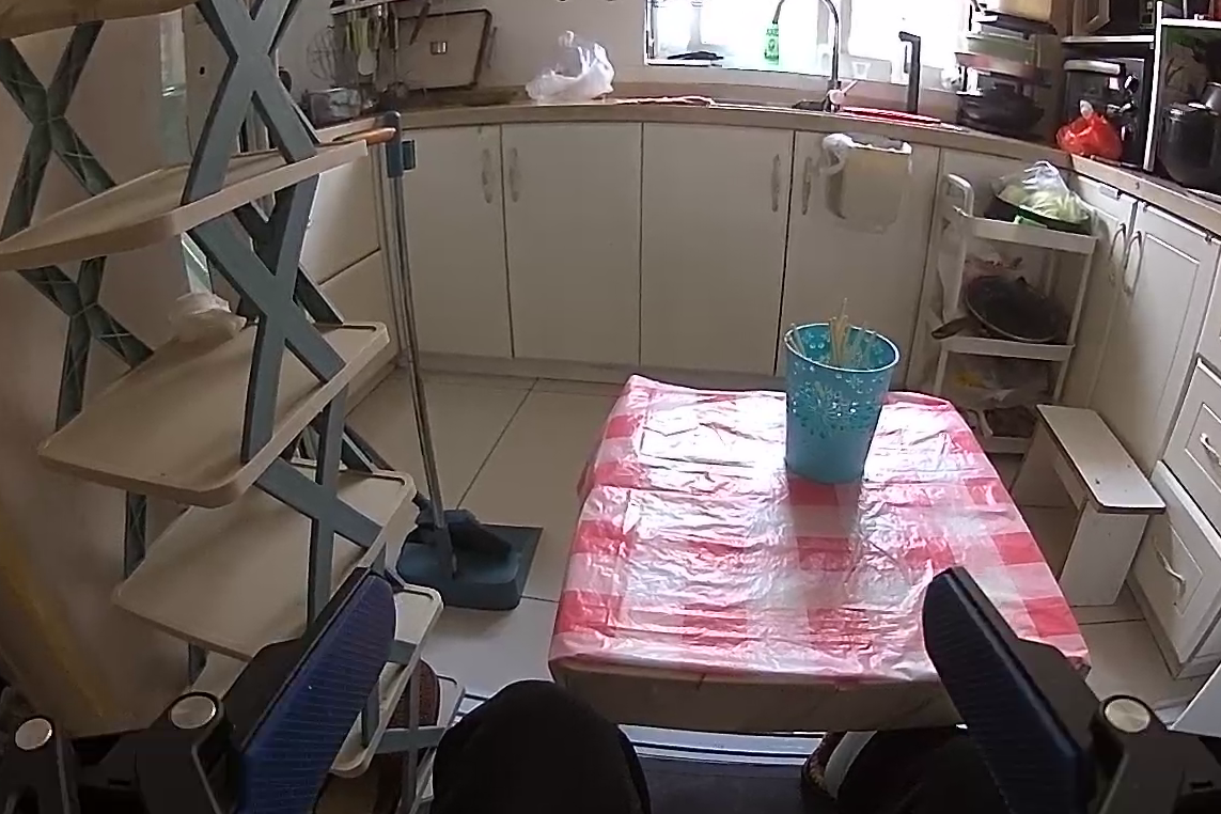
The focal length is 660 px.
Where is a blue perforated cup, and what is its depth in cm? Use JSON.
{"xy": [838, 404], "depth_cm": 69.9}
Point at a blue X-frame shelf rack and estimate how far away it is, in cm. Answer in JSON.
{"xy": [271, 309], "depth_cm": 36.7}
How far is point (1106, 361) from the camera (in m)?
1.22
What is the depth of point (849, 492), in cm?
73.5
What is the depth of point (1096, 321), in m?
1.26
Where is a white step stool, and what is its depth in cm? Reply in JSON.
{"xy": [1092, 492], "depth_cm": 97.8}
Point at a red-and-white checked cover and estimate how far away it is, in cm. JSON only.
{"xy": [810, 561], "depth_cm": 62.9}
